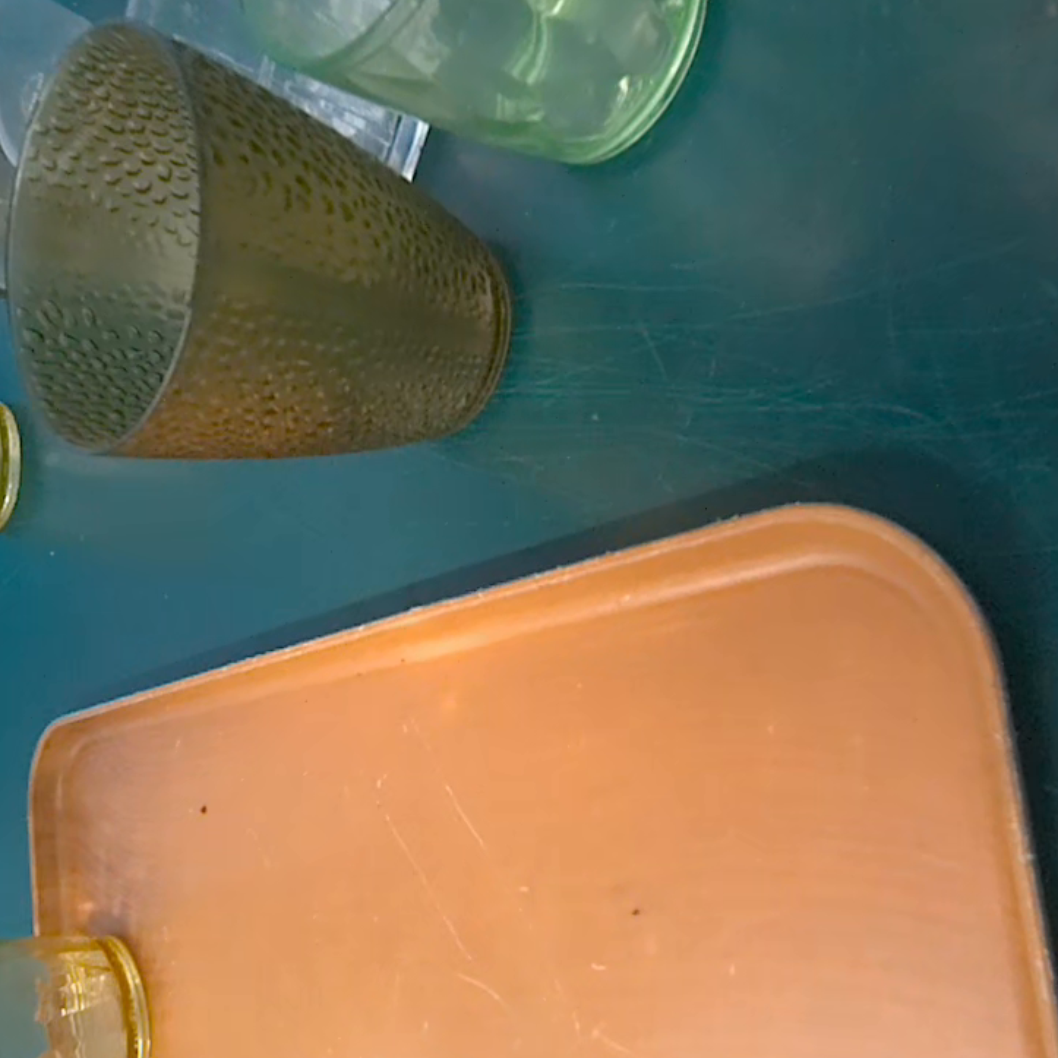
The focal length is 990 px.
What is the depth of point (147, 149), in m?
0.197
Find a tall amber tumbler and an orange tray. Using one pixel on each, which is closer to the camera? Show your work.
Tall amber tumbler: pixel (259, 299), depth ≈ 18.4 cm
Orange tray: pixel (561, 878), depth ≈ 23.4 cm
Compare the depths: 18.4 < 23.4
Closer to the camera: tall amber tumbler
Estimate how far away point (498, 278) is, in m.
0.248
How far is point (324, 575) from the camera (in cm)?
30.4
